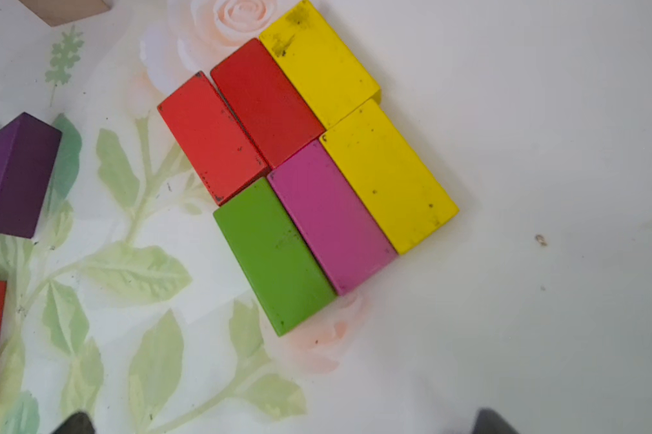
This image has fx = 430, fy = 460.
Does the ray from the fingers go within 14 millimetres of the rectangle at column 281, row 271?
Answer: No.
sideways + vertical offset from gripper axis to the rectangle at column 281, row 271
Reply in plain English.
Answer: You'd move 1 millimetre left and 28 millimetres down.
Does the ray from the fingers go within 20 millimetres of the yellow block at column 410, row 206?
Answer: No.
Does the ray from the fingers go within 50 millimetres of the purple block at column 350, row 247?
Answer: Yes.
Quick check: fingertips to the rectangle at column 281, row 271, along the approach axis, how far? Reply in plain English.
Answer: 90 millimetres.
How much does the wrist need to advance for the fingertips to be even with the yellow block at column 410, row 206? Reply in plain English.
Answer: Still 97 millimetres.
